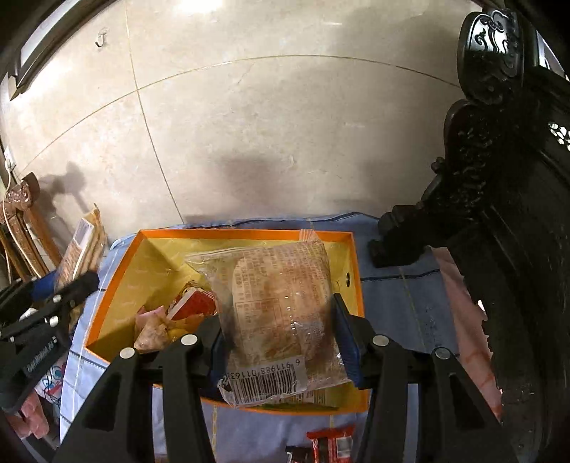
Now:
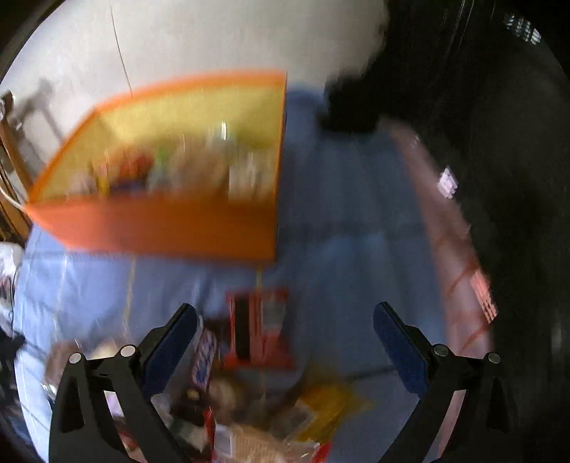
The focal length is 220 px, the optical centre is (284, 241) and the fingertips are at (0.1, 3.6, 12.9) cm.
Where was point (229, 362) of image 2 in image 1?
out of view
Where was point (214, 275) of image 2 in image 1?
[295, 420]
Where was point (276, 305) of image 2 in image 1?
[347, 438]
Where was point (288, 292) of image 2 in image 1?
[353, 427]
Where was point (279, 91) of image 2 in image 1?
[349, 250]
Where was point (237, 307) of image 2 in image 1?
[319, 444]
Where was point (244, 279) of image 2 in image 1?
[320, 421]
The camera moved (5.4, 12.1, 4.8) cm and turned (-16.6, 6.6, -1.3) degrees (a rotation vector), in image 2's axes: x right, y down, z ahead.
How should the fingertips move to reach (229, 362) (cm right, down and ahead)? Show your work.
Match in image 1: out of view, so can't triangulate
Depth by eye ≈ 17.2 cm
Right of the camera ≈ -4.9 cm
Down from the camera ≈ 10.9 cm
From the fingertips = (right, down, depth) - fingertips = (-4.9, 10.9, 17.2) - (0.1, 3.6, 12.9) = (-5.0, 7.3, 4.3) cm
If I closed now, would that point be between the fingertips? no
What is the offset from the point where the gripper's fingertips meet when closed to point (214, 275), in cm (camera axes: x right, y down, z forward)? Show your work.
Match in image 1: (295, 420)
Lens distortion: too large to triangulate
Depth by eye ≈ 21.8 cm
Right of the camera ≈ -7.3 cm
Down from the camera ≈ 3.6 cm
From the fingertips = (right, down, depth) - fingertips = (-7.3, 3.6, 21.8) - (0.1, 3.6, 12.9) = (-7.4, 0.0, 8.9) cm
If I closed now, would that point be between the fingertips? no
